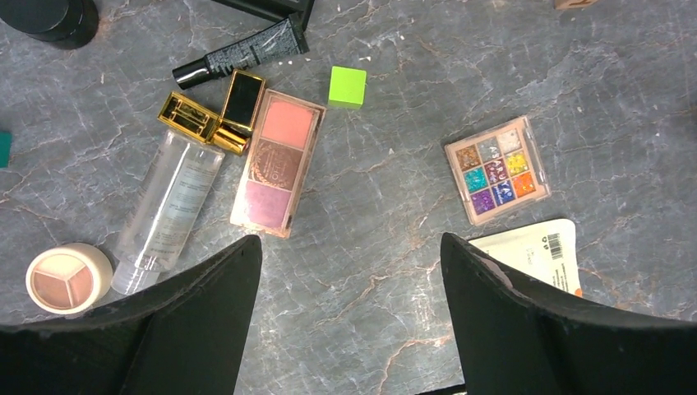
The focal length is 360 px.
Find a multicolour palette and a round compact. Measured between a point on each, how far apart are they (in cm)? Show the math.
Multicolour palette: pixel (495, 158), depth ~ 28.9 cm
Round compact: pixel (68, 271), depth ~ 25.3 cm
Gap across the image ~ 33.2 cm
Depth gap = 28.9 - 25.3 = 3.6 cm
Distance = sqrt(gap across the image**2 + depth gap**2) = sqrt(33.2**2 + 3.6**2) = 33.4 cm
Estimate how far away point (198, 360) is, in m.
0.088
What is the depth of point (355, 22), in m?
0.273
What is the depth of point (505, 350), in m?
0.086
